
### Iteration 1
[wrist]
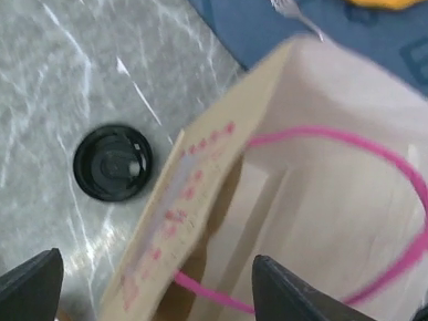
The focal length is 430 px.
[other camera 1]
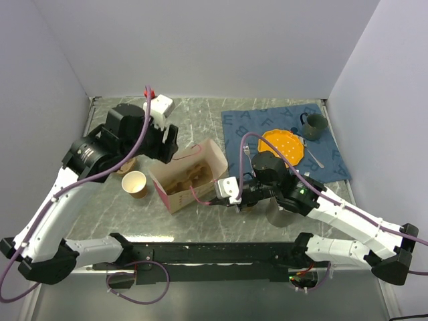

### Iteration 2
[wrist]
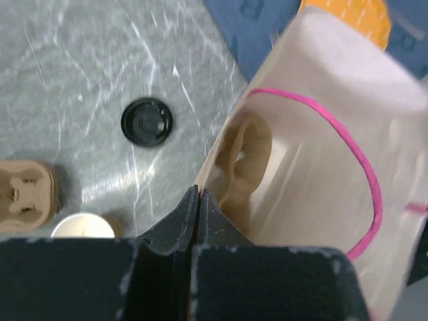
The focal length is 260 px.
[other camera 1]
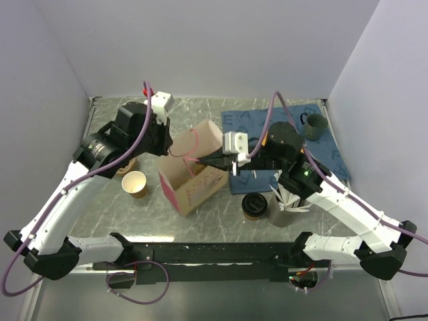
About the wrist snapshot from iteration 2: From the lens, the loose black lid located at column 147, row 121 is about 46.5 centimeters away.
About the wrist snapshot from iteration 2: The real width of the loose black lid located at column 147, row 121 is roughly 8.8 centimeters.
